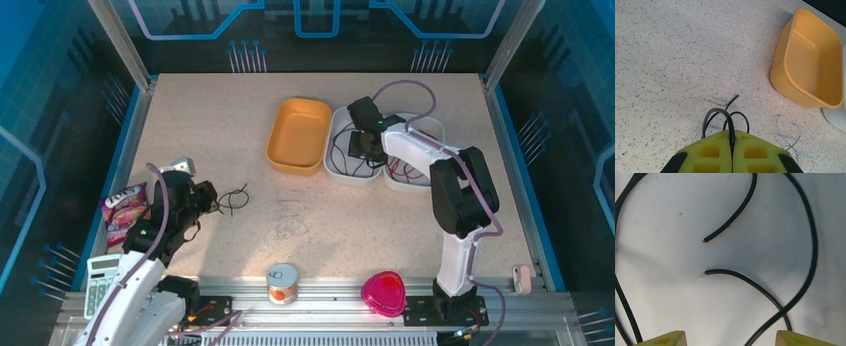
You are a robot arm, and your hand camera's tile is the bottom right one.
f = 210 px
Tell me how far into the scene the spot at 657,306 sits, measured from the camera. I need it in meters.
Roughly 0.147 m from the viewpoint.

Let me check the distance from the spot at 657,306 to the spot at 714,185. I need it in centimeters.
9.4 cm or so.

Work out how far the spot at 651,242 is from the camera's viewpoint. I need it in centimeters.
The spot at 651,242 sits about 14.7 cm away.

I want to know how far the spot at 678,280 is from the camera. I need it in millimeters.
Roughly 145 mm from the viewpoint.

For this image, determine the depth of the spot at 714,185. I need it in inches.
Maybe 5.6 in.

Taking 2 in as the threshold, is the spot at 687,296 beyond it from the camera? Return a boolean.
True

